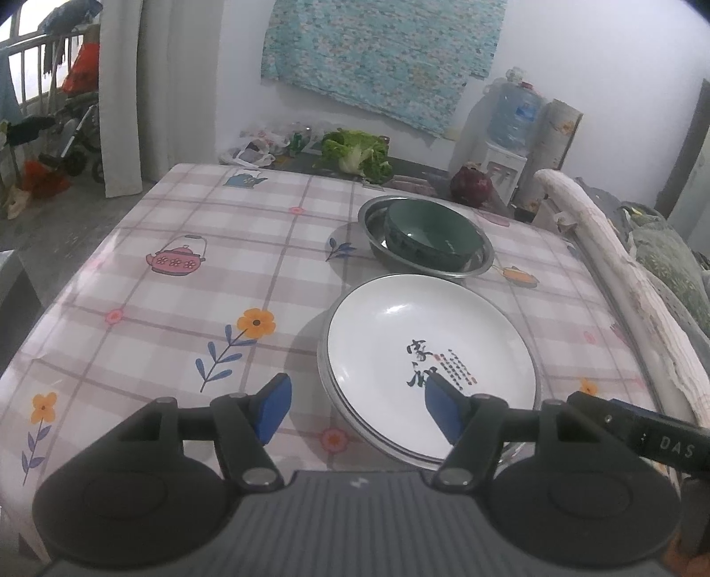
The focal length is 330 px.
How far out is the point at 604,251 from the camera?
51.1cm

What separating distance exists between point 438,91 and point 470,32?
0.456m

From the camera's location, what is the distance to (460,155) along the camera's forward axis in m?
1.929

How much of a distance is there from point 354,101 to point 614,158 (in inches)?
72.72

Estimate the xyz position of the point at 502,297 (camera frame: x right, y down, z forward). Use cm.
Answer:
(18.3, -0.6, 38.9)

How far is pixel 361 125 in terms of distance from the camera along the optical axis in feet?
6.166

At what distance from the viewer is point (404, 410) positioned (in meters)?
0.238

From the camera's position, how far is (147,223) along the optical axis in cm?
37.1

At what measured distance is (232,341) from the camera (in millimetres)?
272

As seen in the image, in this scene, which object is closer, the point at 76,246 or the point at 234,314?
the point at 234,314

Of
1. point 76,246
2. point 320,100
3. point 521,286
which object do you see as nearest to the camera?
point 521,286

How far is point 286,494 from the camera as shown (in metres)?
0.054

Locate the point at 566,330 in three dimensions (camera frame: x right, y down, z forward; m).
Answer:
(0.271, 0.037, 0.367)

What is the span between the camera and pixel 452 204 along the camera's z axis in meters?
0.571

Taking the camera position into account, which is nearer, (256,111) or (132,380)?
(132,380)

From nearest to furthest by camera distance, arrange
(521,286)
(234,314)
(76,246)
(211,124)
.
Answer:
(234,314) < (521,286) < (76,246) < (211,124)

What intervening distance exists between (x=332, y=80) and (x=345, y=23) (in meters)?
0.388

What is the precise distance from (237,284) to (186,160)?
159.5 cm

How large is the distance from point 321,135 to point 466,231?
175.3cm

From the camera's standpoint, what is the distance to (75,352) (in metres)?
0.219

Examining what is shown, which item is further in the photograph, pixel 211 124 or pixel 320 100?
pixel 320 100

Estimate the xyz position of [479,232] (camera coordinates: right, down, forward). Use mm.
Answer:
(158, -90, 402)

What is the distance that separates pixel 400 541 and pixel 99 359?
0.296 metres
